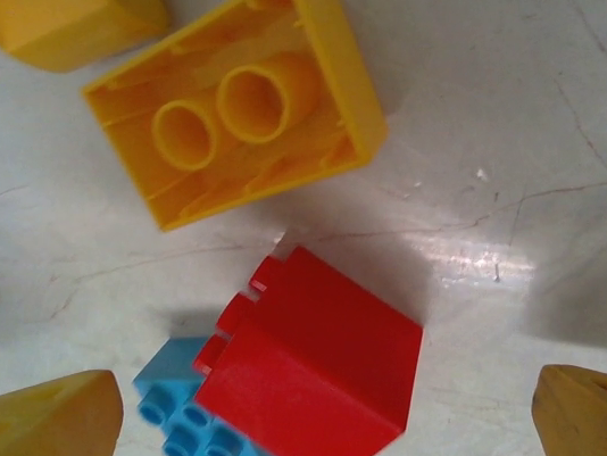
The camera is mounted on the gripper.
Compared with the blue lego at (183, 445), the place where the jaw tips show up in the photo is higher.
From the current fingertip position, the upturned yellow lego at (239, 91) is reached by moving 0.6 inches left, 2.3 inches up and 0.5 inches forward.
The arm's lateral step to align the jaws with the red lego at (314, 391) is 0.1 inches left.
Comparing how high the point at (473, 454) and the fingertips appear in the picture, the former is lower.
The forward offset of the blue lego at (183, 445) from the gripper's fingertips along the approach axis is 0.8 inches.
